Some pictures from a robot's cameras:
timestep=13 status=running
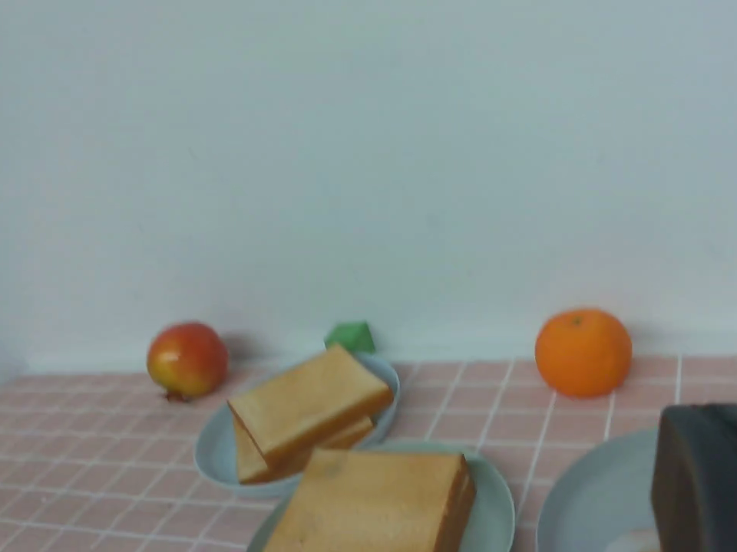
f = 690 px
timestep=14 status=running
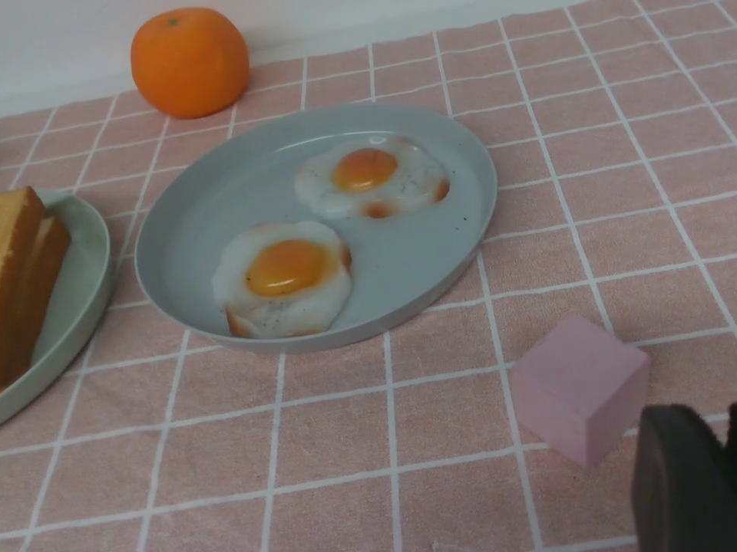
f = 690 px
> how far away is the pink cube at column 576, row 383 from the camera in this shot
About 22.6 cm.
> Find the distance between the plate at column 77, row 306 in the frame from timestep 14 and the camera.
The plate at column 77, row 306 in the frame from timestep 14 sits about 37.0 cm away.
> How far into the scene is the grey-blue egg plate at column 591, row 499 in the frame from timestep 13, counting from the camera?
I'd estimate 44.5 cm.
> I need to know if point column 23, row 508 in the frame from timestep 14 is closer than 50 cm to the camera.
Yes
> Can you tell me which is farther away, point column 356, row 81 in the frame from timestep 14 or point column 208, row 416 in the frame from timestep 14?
My answer is point column 356, row 81 in the frame from timestep 14.
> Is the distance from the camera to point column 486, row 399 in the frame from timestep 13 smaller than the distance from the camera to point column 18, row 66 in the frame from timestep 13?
Yes
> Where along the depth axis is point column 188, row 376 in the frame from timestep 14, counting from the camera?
Point column 188, row 376 in the frame from timestep 14 sits about 32.2 cm away.
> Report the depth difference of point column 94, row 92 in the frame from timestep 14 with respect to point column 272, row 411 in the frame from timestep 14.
The gap is 25.7 cm.
